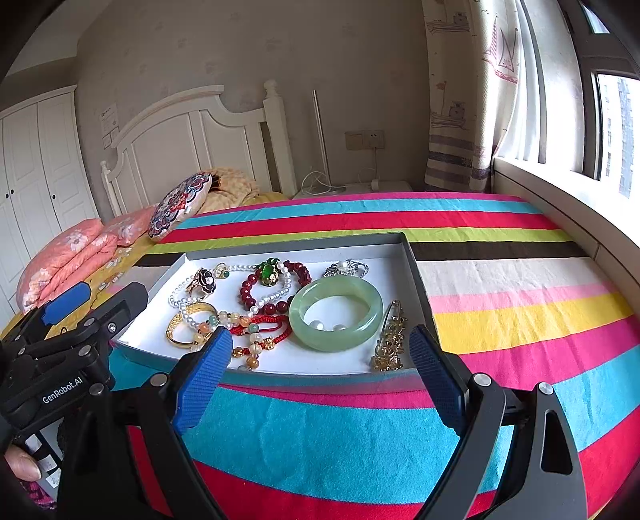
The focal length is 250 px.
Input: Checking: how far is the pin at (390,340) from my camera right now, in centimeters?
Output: That's 17.6 cm.
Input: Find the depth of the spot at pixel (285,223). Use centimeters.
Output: 42.9 cm from the camera.
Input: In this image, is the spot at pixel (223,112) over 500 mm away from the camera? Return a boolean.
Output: True
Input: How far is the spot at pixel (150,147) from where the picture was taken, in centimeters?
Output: Roughly 111.8 cm from the viewpoint.
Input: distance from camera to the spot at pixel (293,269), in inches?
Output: About 10.9 in.
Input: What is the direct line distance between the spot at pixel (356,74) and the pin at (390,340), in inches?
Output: Roughly 43.9 in in a straight line.
